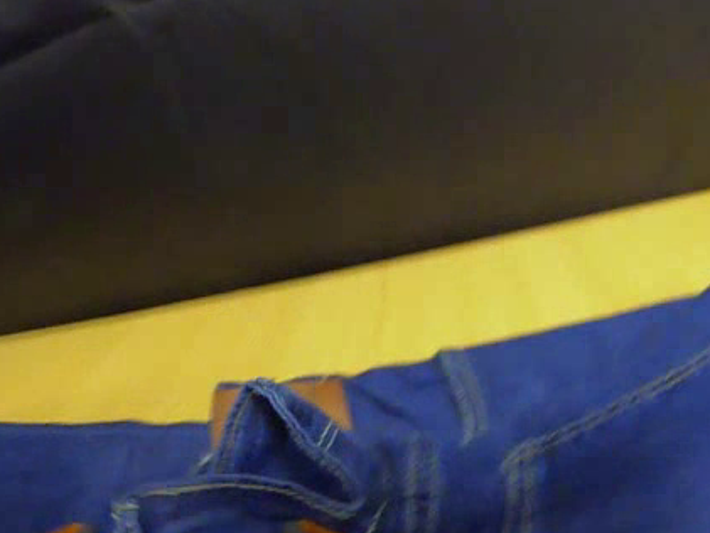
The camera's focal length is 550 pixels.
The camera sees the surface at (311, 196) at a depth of 15.2 in.
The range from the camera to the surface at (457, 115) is 13.6 in.
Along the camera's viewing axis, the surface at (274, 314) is 15.7 in out.
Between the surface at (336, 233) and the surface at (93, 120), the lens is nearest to the surface at (93, 120).
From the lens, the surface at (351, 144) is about 14.2 in away.
